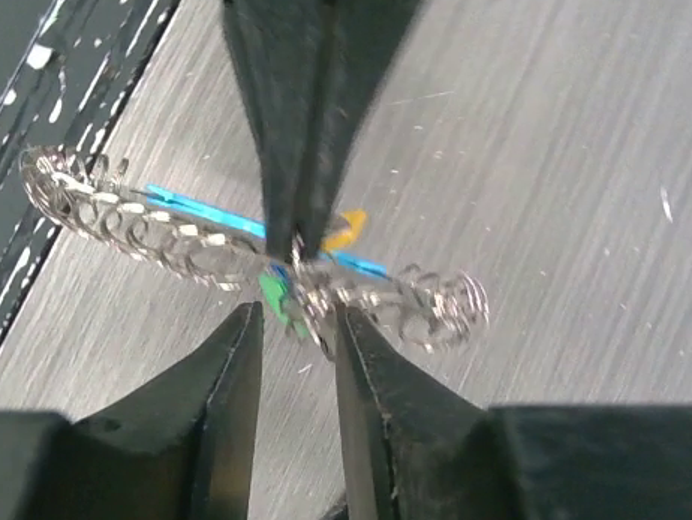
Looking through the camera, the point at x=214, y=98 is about 0.37 metres away.
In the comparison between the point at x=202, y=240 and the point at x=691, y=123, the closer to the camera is the point at x=202, y=240.
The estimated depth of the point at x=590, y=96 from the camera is 0.43 metres.
